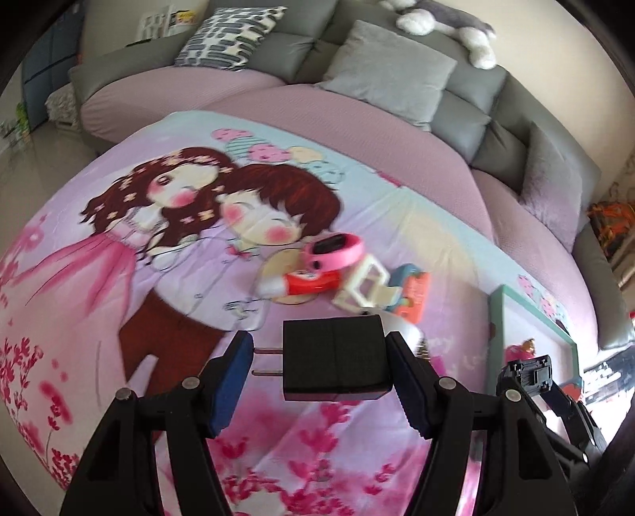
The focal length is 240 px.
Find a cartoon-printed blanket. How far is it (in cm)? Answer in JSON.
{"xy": [129, 280], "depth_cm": 17.3}
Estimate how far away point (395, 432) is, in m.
0.167
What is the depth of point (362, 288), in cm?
21.6
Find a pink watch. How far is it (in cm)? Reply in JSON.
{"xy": [336, 251], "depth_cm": 21.2}
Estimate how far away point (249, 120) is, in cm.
40.6
